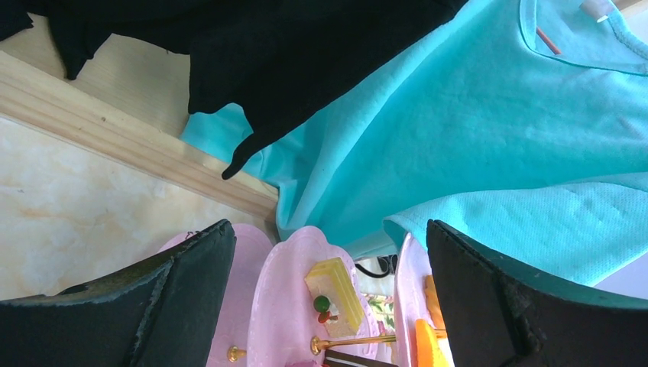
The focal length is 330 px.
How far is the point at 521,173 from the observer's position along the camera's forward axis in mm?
268

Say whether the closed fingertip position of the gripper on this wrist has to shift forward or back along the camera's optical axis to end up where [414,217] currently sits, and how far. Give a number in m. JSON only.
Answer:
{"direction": "forward", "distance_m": 0.095}

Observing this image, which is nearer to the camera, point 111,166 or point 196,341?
point 196,341

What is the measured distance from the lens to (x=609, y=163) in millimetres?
229

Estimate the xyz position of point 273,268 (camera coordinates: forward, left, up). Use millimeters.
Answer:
(250, 42, -65)

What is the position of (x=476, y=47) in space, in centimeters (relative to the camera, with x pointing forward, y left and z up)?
(32.6, -14.6, 13.5)

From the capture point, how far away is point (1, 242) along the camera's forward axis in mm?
220

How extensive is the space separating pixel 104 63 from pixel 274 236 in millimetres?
267

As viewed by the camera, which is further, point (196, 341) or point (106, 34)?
point (106, 34)

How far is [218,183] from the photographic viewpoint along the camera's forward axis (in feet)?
1.16

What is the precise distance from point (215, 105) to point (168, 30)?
0.229 feet

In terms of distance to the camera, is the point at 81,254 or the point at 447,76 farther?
the point at 447,76

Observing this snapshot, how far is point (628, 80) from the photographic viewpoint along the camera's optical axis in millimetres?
239

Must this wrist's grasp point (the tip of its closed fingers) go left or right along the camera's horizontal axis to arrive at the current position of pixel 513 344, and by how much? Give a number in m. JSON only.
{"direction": "right", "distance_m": 0.044}

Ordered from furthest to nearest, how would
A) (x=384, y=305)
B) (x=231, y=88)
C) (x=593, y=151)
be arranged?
(x=384, y=305) > (x=231, y=88) > (x=593, y=151)

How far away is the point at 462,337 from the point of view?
107 millimetres

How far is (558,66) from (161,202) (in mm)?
377

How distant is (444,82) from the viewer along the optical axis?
13.23 inches

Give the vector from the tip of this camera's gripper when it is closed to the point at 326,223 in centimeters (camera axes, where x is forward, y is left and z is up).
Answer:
(26.2, 0.4, -3.0)

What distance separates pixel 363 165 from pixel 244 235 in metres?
0.16

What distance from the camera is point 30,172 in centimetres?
24.7

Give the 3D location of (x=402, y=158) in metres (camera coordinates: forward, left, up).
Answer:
(0.343, -0.075, 0.026)

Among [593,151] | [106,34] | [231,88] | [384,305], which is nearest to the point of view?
[593,151]

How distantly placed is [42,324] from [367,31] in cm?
22.1

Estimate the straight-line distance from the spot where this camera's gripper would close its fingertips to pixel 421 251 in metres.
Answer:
0.11

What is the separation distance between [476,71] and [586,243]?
0.18 metres

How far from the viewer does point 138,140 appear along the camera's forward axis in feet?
0.92
